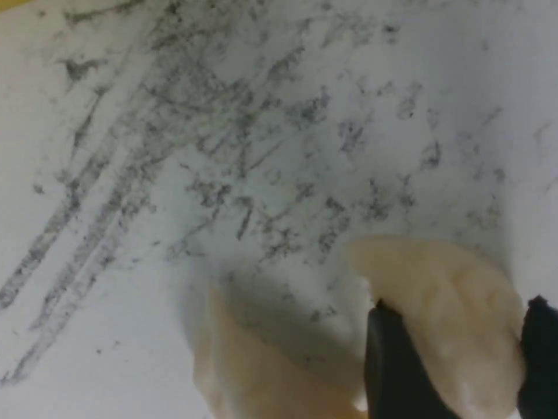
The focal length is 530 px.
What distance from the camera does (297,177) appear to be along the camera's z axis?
0.427 feet

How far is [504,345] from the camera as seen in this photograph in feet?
0.39

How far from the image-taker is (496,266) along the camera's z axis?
5.24 inches

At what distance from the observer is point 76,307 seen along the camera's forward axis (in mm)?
135

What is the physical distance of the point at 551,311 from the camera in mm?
105

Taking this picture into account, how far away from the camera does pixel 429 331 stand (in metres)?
0.12

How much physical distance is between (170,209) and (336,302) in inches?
1.89

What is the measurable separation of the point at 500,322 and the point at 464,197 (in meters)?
0.03

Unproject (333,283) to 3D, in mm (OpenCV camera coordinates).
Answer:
(14, 19, 134)

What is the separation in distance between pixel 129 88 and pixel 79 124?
0.01 m

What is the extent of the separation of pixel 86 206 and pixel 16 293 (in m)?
0.03

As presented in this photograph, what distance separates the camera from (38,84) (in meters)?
0.13

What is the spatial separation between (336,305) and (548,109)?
68 mm

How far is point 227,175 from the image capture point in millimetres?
130

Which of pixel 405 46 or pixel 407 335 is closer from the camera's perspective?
pixel 407 335

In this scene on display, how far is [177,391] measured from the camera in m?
0.14

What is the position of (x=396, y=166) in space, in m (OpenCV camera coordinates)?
(0.028, -0.010, 0.130)

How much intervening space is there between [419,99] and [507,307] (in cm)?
5.2

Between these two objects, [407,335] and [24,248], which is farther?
[24,248]

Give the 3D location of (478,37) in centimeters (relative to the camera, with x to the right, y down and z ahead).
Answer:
(4.6, -4.0, 12.6)

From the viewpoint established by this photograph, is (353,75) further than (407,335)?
Yes
